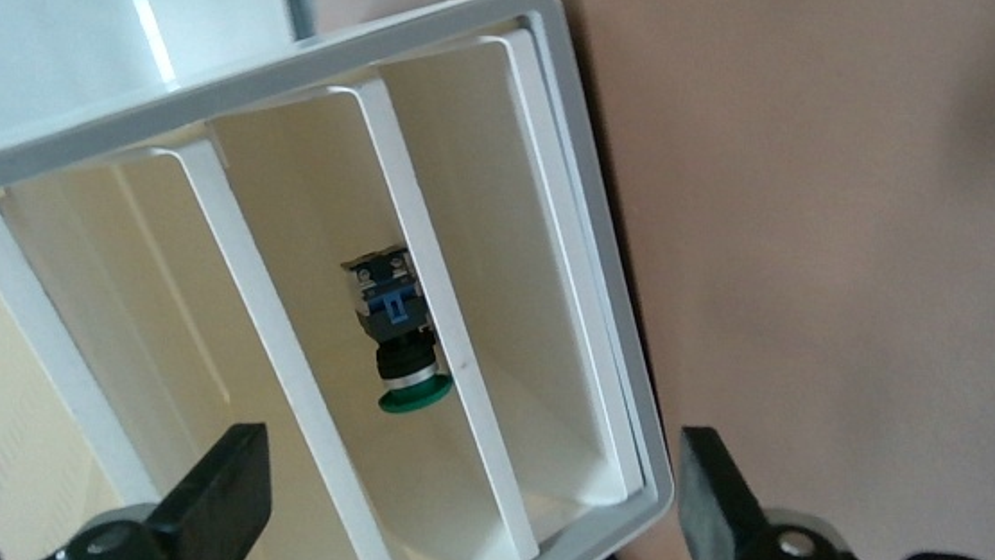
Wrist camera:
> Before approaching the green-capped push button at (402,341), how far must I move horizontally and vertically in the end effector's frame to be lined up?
4.6 centimeters to the left, then 2.1 centimeters down
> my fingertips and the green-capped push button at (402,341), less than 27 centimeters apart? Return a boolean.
True
